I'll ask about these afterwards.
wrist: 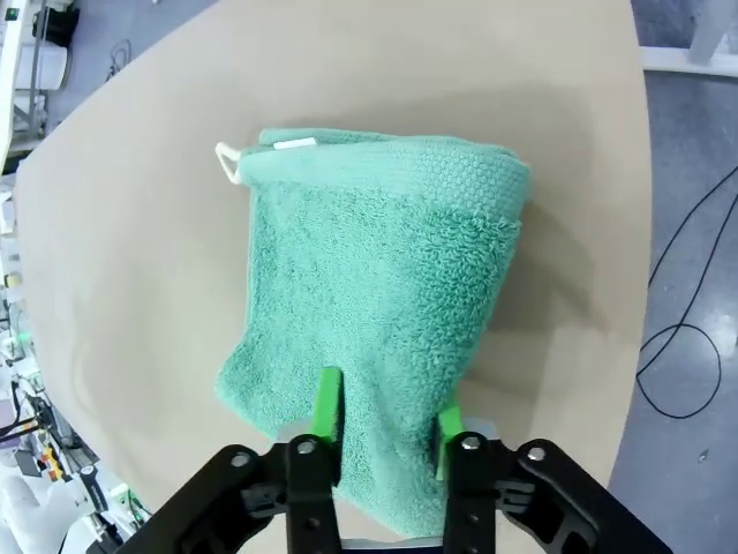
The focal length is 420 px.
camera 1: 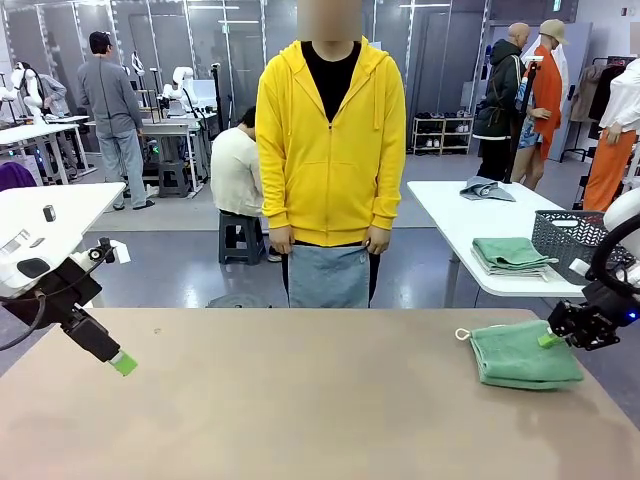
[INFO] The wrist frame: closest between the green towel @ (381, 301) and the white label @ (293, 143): the green towel
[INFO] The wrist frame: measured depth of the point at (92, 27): 2.322m
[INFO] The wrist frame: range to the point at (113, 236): 0.407m
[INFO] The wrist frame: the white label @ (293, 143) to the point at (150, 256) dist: 0.231m
